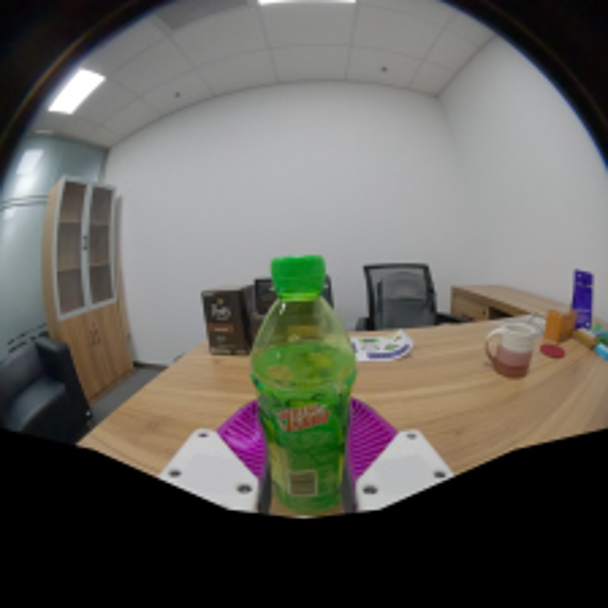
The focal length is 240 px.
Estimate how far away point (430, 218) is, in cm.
155.9
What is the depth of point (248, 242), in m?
1.673
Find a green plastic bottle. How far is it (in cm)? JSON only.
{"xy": [302, 381], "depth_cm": 9.2}
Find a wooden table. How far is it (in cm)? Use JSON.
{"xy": [462, 403], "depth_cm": 25.5}
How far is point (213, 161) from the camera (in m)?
1.563
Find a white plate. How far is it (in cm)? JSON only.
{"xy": [384, 346], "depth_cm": 49.5}
